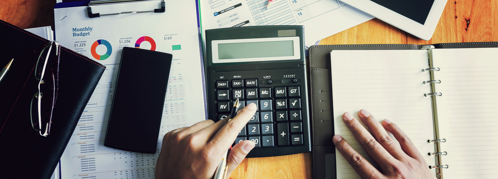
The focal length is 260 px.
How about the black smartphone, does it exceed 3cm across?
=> yes
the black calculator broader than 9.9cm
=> yes
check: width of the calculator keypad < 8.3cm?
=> no
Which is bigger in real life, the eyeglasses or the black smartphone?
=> The black smartphone is bigger in reality.
